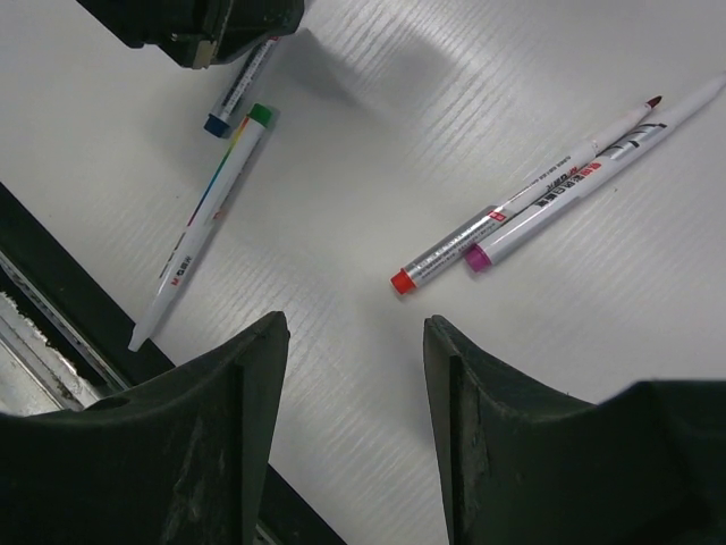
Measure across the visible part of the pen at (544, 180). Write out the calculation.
Physical span ~ 13.4 cm
Endpoints: (396, 288), (659, 97)
Span in the image = sqrt((659 - 396)**2 + (288 - 97)**2) = 325 px
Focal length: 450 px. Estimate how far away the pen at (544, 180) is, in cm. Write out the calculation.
Depth = focal length * physical span / span in the image = 450 * 13.4 / 325 = 18.6 cm
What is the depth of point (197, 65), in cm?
13.0
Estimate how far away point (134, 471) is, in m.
0.053
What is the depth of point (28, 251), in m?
0.225
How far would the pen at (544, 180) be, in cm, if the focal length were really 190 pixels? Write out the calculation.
Depth = focal length * physical span / span in the image = 190 * 13.4 / 325 = 7.8 cm
